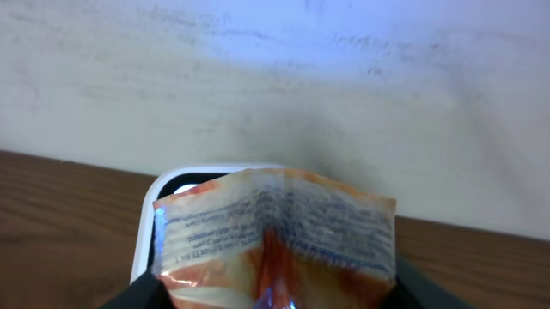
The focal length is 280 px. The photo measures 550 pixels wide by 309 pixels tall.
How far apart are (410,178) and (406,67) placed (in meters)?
0.094

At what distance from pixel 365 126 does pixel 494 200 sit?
0.127 m

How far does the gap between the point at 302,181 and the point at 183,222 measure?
0.103ft

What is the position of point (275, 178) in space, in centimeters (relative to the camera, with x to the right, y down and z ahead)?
(0.1, 0.7, 7.5)

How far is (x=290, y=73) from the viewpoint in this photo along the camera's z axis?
0.169 m

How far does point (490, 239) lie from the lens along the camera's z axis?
239mm

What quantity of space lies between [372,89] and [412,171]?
7.9 cm

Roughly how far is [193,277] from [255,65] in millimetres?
134

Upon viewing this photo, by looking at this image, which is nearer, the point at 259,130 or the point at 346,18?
the point at 346,18

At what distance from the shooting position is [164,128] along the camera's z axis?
0.707 ft

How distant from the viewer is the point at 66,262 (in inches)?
7.79

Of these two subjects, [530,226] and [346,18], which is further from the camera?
[530,226]

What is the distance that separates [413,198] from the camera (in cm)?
22.8

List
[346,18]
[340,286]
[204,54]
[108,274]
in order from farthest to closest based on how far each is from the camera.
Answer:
[108,274], [204,54], [346,18], [340,286]

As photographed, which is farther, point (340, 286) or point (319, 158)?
point (319, 158)

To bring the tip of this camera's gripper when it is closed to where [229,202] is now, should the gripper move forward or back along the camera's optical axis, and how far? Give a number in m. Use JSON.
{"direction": "back", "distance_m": 0.025}

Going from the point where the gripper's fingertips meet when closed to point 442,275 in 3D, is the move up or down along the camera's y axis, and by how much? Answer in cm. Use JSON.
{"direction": "down", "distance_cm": 6.0}

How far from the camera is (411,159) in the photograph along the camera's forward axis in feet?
0.655

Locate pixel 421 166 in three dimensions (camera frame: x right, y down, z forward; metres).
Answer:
(0.109, 0.010, 0.203)

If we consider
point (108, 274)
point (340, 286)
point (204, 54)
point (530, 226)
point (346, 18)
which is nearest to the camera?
point (340, 286)

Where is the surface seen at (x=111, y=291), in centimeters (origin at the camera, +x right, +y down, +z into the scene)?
(-10.9, 9.4, 18.7)

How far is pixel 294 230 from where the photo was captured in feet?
0.221

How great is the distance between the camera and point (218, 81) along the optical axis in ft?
0.590

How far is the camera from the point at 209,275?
62 mm

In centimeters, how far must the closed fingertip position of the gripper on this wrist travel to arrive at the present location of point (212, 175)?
7.0

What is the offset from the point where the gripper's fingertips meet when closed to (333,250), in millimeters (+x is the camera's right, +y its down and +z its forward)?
(15, -12, -30)

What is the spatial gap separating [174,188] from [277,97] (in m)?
0.085
